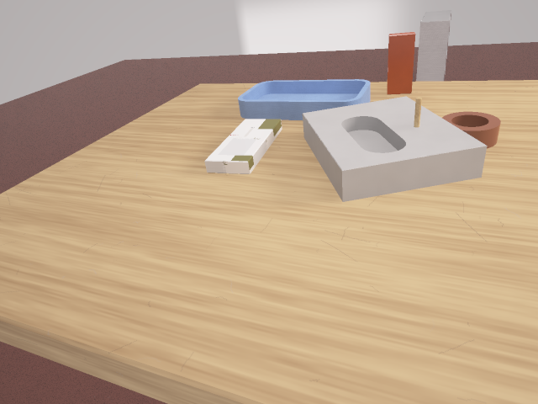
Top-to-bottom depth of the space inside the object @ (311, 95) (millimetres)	17
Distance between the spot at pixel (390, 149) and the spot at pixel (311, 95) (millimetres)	224
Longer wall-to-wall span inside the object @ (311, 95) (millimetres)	150
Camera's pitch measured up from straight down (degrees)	59
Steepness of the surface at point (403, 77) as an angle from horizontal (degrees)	90
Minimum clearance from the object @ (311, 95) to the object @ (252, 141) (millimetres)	32
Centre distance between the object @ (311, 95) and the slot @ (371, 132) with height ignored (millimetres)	185
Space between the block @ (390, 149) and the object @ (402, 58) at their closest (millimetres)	100
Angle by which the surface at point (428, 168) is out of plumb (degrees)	0
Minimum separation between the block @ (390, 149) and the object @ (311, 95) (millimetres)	28
